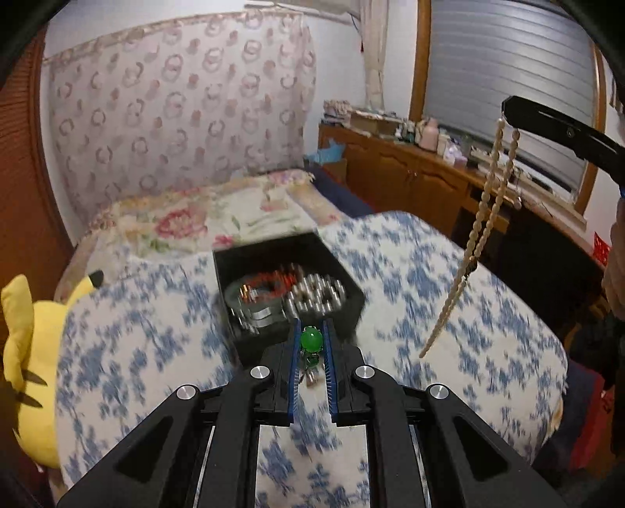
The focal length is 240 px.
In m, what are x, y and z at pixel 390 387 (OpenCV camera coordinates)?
(0.025, 0.039, 0.068)

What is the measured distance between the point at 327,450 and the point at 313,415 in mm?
36

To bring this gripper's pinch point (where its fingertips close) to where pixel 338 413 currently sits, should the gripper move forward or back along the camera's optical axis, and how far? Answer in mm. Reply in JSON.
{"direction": "back", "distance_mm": 66}

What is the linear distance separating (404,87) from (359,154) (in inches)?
30.66

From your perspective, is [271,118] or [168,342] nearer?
[168,342]

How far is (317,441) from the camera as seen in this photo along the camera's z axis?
163 mm

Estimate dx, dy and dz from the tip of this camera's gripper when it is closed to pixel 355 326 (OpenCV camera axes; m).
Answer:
(0.046, 0.029, 0.116)

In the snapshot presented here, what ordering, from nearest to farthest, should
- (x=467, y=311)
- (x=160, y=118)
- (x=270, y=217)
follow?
(x=467, y=311) → (x=270, y=217) → (x=160, y=118)

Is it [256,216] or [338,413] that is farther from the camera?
[256,216]

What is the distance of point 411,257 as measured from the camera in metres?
0.37

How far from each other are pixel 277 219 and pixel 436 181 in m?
0.97

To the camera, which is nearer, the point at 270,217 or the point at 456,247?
the point at 456,247

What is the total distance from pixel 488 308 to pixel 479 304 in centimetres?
1.8

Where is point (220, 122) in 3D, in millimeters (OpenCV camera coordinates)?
(-740, -1154, 1588)

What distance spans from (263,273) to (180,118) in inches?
72.73

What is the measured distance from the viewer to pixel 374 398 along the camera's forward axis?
0.211 feet

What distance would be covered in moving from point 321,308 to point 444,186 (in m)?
1.32

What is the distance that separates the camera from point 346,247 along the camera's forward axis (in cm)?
37.9

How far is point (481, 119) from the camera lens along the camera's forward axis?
1140 mm

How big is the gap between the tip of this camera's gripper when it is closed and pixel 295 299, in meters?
0.12

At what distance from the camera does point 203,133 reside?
5.148ft

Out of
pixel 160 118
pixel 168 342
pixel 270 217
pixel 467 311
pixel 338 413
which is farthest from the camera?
pixel 160 118

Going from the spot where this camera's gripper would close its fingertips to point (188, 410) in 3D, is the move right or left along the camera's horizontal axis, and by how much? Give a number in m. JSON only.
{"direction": "left", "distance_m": 0.037}

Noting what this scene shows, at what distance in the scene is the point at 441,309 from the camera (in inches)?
11.25

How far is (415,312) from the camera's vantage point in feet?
0.92

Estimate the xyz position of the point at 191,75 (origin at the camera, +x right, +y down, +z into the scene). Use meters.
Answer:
(-0.917, -1.441, 1.211)

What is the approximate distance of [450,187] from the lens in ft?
3.81
